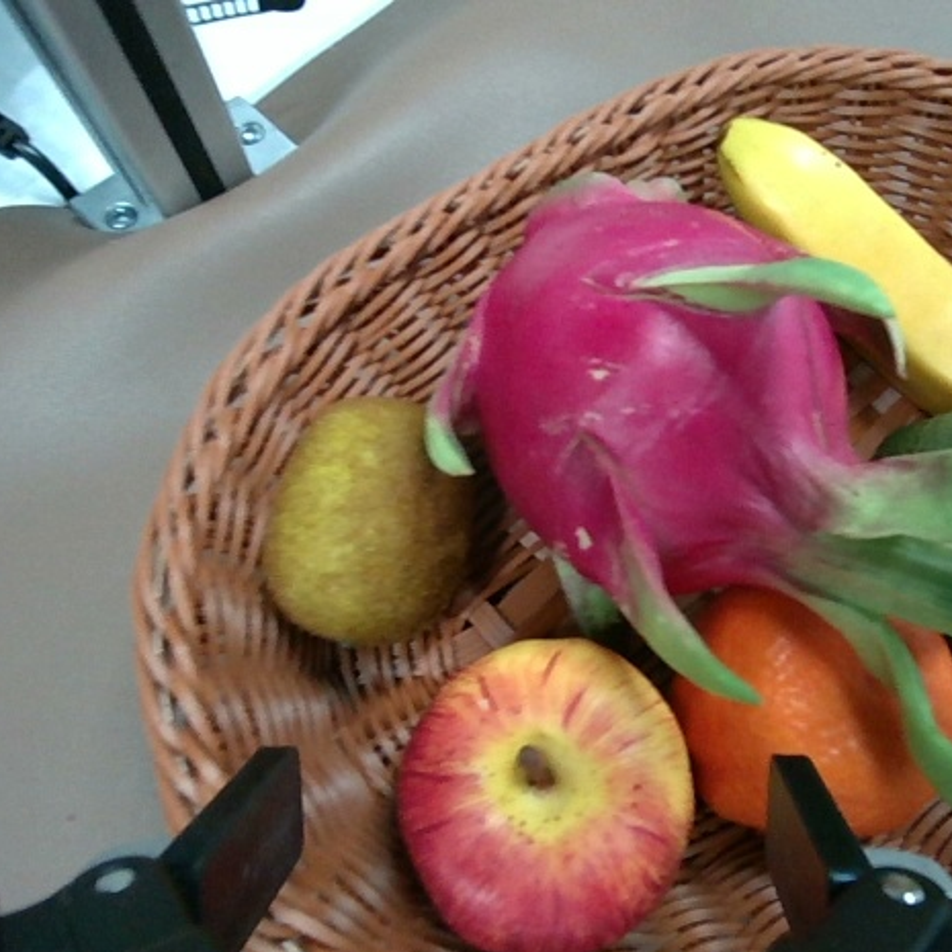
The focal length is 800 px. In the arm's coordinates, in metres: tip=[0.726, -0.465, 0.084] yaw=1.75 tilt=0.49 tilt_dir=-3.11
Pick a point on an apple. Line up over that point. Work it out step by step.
Apple: pixel (545, 779)
Going straight down, the gripper lands at: (535, 801)
Error right in the picture ≈ 0.002 m
Error up in the picture ≈ 0.005 m
Picture right, in the arm's axes = (cos(yaw), sin(yaw)) = (cos(1.75), sin(1.75)) = (-0.178, 0.984)
Picture up, in the arm's axes = (-sin(yaw), cos(yaw)) = (-0.984, -0.178)
Move = error right × picture right + error up × picture up = 0.002 × (-0.178, 0.984) + 0.005 × (-0.984, -0.178) = (-0.005, 0.001) m
New position = tip + move = (0.726, -0.465) + (-0.005, 0.001) = (0.721, -0.464) m
Length of the move = √((-0.005)² + 0.001²) = 0.005 m
Lined up before the move (within 0.02 m)? 0.005 < 0.02, so yes
